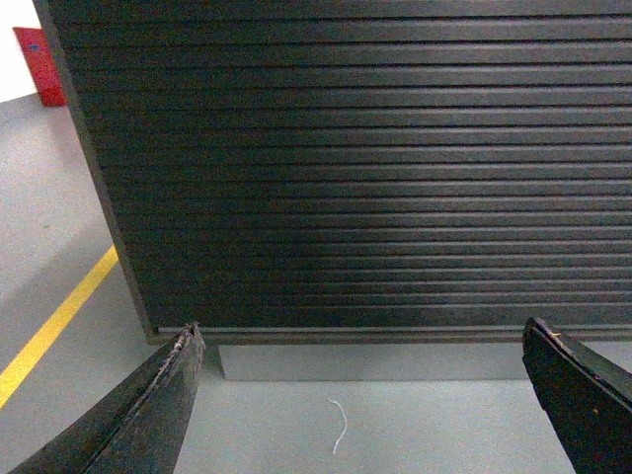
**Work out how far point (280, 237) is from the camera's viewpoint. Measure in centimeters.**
Close to 54.2 centimeters.

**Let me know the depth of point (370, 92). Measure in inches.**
About 17.6 inches.

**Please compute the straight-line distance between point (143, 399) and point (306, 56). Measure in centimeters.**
My estimate is 42.5 centimeters.

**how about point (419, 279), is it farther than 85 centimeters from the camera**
no

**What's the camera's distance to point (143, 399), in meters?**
Roughly 0.073 meters from the viewpoint.

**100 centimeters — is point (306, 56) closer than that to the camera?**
yes

